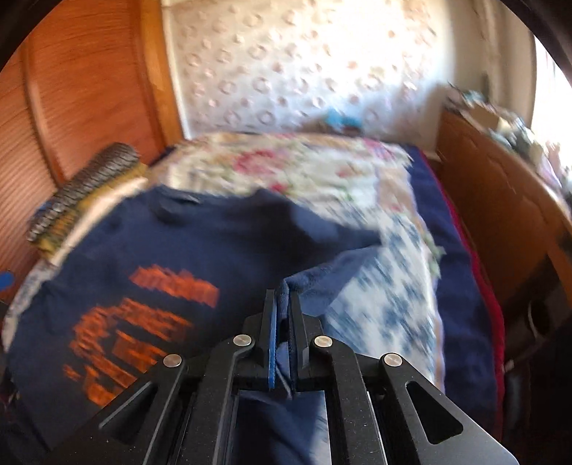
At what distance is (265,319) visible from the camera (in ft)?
0.319

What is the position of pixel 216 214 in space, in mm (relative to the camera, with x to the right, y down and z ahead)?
(-92, -24, 290)

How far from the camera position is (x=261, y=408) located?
121 millimetres

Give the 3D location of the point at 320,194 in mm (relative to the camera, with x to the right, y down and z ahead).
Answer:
(122, -133, 788)

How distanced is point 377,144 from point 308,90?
88.1 cm

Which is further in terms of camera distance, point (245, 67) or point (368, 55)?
point (245, 67)

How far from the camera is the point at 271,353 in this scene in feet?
0.257

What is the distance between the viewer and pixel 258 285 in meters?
0.212

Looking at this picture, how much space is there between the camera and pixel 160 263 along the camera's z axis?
242 mm

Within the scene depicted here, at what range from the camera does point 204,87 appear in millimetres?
1702

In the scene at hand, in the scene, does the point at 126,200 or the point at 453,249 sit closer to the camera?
the point at 126,200

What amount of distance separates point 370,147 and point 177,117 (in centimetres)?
186.3

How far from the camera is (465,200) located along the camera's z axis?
1.179m

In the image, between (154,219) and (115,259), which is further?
(154,219)

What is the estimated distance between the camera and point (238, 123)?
1.925 m

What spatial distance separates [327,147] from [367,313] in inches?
42.41

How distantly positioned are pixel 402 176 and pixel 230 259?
92.8 cm

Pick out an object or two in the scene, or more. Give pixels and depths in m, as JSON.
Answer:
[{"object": "T-shirt", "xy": [175, 237], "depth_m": 0.270}]
